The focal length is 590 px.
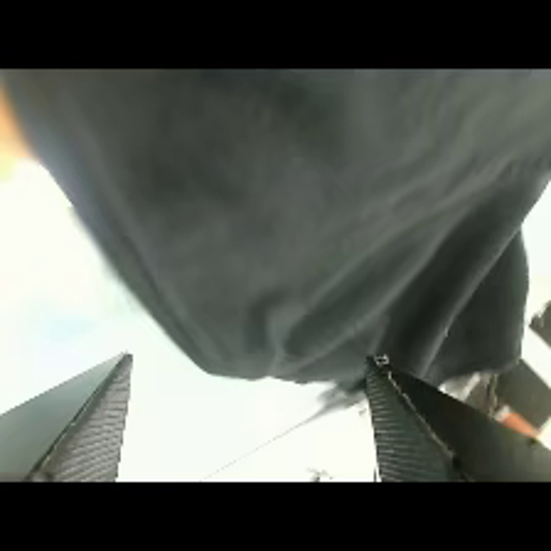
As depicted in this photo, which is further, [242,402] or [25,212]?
[242,402]

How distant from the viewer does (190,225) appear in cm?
18.1

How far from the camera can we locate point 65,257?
0.158m

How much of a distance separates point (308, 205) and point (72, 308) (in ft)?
0.306

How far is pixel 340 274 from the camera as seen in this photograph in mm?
275

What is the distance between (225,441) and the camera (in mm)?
307

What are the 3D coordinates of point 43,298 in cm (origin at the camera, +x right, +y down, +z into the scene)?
(-5.9, 0.4, 16.2)

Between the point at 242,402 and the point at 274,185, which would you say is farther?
the point at 242,402

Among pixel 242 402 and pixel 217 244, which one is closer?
pixel 217 244

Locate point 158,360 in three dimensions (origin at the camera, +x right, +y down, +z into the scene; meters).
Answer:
(-0.036, 0.028, 0.218)

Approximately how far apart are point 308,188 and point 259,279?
4.1 centimetres

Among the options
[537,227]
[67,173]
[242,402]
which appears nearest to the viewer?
[67,173]

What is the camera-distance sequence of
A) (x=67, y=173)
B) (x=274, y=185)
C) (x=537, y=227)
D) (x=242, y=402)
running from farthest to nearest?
(x=537, y=227), (x=242, y=402), (x=274, y=185), (x=67, y=173)

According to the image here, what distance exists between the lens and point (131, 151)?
14.9cm

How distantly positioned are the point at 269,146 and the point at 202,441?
0.163 metres

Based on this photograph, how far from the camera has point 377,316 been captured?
33.1cm

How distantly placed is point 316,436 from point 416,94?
259mm

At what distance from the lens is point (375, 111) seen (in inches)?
8.19

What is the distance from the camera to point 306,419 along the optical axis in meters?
0.371

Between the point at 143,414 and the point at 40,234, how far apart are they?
0.359 ft

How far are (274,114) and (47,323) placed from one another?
89 millimetres

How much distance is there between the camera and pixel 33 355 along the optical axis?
0.570ft

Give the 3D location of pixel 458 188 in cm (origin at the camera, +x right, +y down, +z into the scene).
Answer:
(10.3, -4.9, 30.1)
